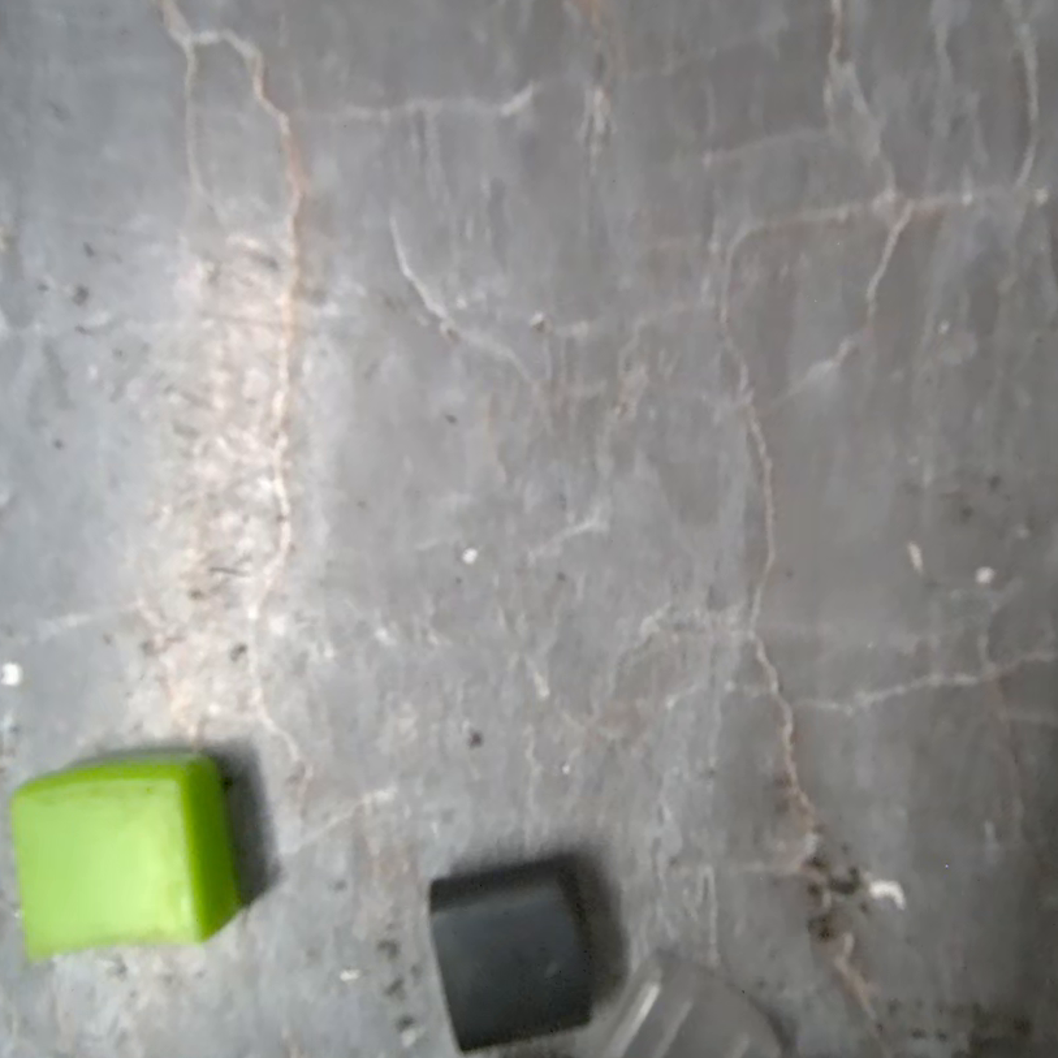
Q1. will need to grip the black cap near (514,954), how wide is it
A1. 1.6 centimeters

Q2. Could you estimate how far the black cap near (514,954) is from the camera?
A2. 9.0 centimeters

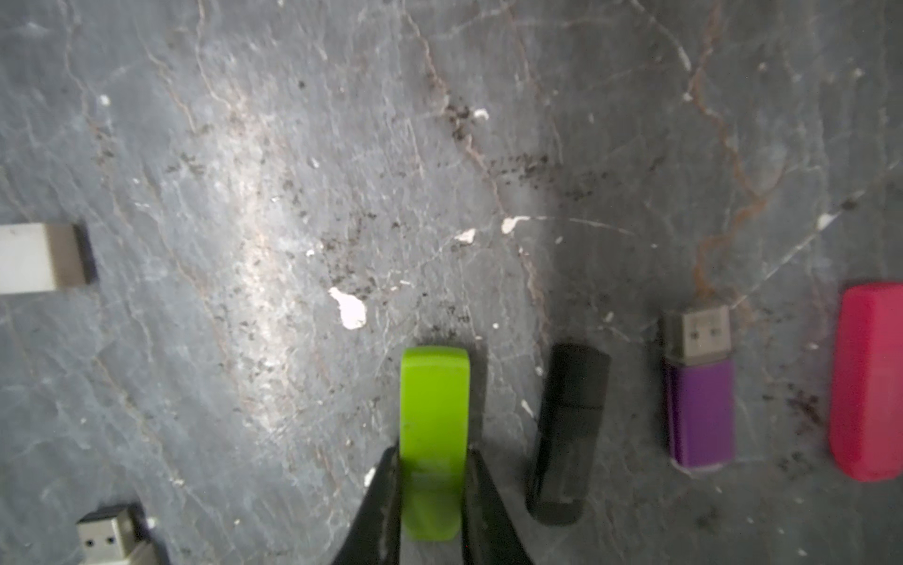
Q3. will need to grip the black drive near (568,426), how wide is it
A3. 1.7 centimeters

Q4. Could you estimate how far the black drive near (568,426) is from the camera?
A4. 9.1 centimeters

